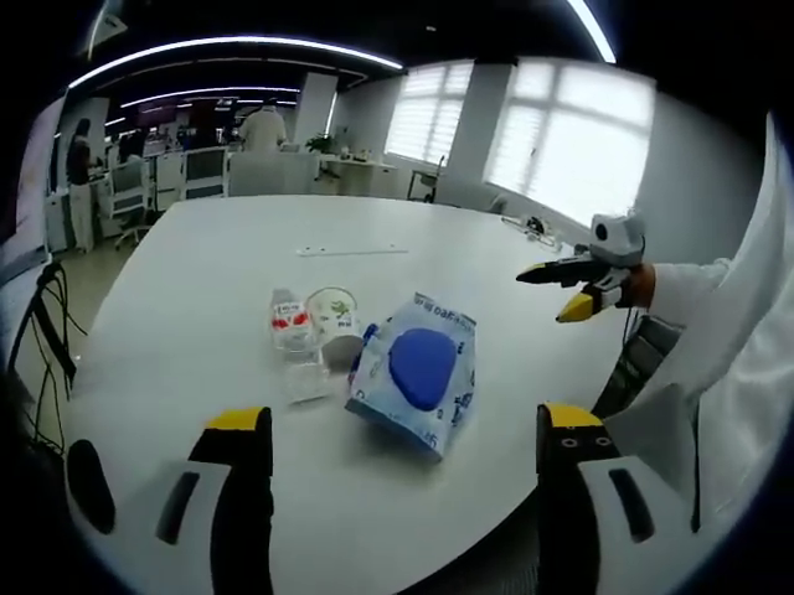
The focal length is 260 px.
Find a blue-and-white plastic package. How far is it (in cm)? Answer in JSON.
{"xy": [412, 384], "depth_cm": 25.6}
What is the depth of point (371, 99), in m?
4.469
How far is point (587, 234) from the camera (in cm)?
192.0
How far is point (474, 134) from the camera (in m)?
2.744
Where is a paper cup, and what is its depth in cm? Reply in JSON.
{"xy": [331, 306], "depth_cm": 31.8}
